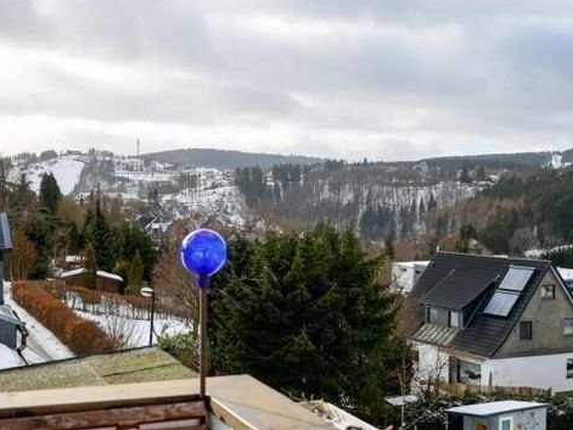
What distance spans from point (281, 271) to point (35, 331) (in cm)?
980

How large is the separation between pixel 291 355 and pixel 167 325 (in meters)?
13.3

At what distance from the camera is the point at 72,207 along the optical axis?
217 feet

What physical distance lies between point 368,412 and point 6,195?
3841cm

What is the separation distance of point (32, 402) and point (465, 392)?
52.5 ft

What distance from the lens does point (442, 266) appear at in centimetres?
2855

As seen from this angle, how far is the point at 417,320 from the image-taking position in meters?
27.2

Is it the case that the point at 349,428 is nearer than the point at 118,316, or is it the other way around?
the point at 349,428

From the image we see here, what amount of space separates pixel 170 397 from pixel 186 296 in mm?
22298

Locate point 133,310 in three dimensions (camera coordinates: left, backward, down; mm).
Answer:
(5691, -27906, 3529)

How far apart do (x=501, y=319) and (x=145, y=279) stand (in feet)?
70.5

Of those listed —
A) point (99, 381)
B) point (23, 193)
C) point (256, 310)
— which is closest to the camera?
point (99, 381)

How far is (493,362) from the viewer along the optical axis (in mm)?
23536

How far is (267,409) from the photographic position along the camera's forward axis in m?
3.41

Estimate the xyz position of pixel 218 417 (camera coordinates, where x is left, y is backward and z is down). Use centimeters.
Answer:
(32, -354, 96)

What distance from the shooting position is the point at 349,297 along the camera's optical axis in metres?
14.5

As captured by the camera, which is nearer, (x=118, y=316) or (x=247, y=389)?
(x=247, y=389)

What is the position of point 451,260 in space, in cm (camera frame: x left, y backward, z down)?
(-639, -2858, 174)

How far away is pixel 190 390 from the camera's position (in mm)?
3754

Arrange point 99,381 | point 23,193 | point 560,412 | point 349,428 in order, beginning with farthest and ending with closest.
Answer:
point 23,193 > point 560,412 > point 99,381 > point 349,428

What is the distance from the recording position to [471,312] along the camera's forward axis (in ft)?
84.1

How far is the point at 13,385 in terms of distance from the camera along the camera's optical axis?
9223 mm

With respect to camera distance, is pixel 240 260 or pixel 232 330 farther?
pixel 240 260
